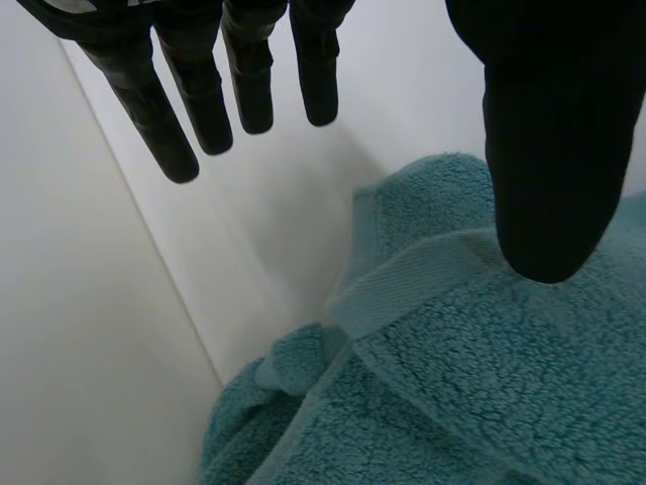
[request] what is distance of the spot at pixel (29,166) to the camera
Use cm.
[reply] 30.7 centimetres
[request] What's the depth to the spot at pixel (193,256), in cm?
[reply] 31.1 centimetres
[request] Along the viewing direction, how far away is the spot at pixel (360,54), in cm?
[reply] 27.8 centimetres
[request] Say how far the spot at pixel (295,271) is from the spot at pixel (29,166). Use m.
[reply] 0.228 metres
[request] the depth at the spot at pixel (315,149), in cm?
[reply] 28.0 centimetres
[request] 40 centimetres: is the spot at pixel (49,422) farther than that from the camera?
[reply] no
